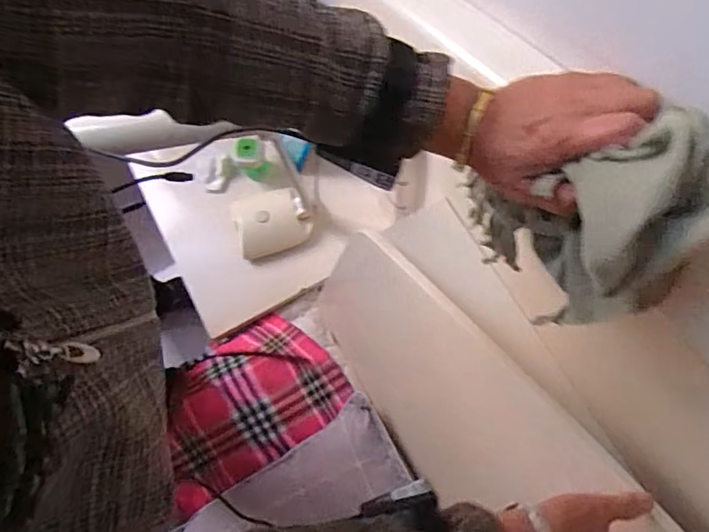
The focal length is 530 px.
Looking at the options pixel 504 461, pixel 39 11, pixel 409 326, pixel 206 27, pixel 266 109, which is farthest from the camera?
pixel 409 326

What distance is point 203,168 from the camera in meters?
0.944

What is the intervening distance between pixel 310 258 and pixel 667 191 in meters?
0.659

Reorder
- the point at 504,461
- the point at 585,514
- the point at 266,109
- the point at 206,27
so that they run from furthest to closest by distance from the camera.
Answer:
the point at 504,461 → the point at 585,514 → the point at 266,109 → the point at 206,27

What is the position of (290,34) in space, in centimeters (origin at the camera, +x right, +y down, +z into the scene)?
(-3.8, -13.8, 31.8)

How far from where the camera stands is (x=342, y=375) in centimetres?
83.9

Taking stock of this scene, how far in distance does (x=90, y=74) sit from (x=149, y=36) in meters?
0.037

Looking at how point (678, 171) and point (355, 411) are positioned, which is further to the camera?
point (355, 411)

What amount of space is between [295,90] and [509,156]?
0.467 feet

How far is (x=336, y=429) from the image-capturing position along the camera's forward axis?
31.22 inches

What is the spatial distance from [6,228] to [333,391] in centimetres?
63.9

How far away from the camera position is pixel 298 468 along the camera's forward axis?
2.540 feet

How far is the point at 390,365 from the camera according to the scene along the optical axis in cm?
86.8

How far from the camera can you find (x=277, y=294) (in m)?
0.891

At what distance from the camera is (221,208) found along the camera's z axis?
915 millimetres

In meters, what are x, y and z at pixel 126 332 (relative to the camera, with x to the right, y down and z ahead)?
(-0.136, 0.040, 0.319)

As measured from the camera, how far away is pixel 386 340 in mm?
878

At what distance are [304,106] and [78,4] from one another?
0.436ft

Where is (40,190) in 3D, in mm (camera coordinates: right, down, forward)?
(-156, -37, 264)

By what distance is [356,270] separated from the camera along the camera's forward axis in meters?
0.895

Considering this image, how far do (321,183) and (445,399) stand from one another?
420 millimetres

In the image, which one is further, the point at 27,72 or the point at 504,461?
the point at 504,461

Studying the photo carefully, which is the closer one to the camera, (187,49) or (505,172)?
(187,49)
